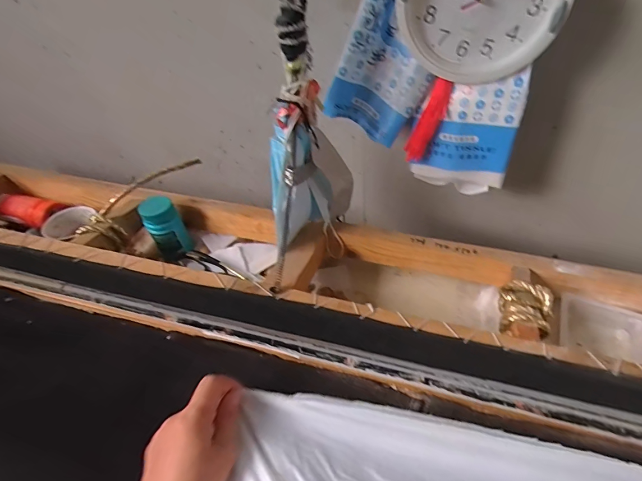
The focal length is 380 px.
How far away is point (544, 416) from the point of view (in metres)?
0.368

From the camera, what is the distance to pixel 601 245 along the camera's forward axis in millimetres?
564

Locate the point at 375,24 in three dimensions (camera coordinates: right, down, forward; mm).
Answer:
(61, -236, 405)

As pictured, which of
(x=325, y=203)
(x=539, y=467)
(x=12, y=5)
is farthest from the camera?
(x=12, y=5)

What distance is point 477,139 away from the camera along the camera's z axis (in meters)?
0.432

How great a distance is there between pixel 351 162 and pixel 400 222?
0.146m

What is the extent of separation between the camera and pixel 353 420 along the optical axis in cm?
37.2

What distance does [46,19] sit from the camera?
67.7cm

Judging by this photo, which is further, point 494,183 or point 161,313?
point 161,313

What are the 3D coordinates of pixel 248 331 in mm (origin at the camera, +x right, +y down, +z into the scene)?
(-86, 112, 471)

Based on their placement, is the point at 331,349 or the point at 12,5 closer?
the point at 331,349

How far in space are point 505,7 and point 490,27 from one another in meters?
0.021

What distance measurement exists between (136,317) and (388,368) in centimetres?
32.8

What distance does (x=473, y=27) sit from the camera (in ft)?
1.209

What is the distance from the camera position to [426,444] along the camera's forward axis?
0.352 meters

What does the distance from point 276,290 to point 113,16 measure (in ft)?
2.245

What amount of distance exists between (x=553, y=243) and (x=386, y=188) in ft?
0.977

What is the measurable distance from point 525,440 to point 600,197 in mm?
412

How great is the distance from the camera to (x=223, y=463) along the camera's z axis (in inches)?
13.54

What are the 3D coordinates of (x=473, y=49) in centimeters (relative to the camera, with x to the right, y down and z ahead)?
(16.2, -20.3, 38.3)

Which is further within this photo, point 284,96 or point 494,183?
point 494,183

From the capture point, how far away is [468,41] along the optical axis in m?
0.378

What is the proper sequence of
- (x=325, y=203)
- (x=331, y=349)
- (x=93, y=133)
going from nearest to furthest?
(x=331, y=349)
(x=325, y=203)
(x=93, y=133)
